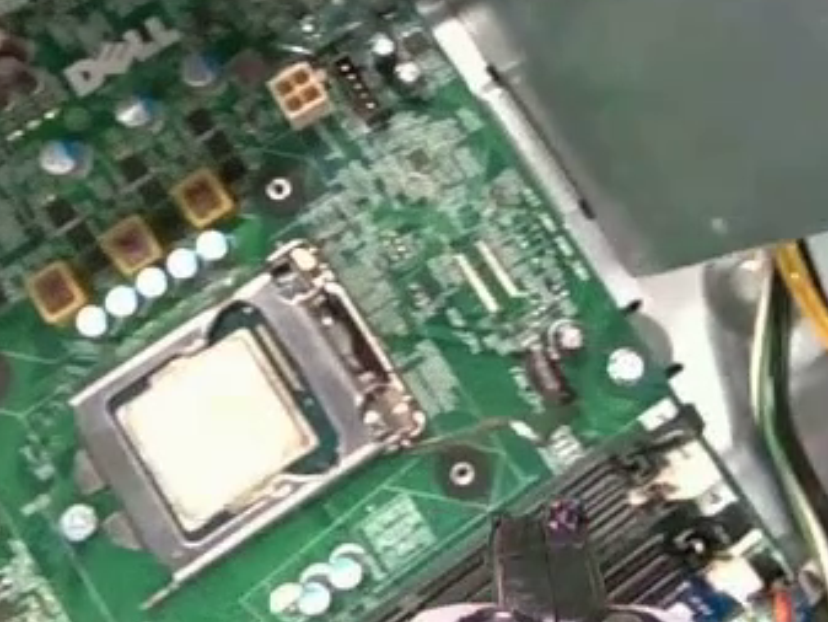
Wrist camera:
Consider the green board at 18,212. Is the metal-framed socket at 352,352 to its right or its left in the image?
Right
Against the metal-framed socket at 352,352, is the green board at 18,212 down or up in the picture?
Up
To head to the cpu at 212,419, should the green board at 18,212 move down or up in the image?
Down
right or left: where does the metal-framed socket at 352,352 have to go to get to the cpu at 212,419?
Left
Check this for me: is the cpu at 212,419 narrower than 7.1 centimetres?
Yep
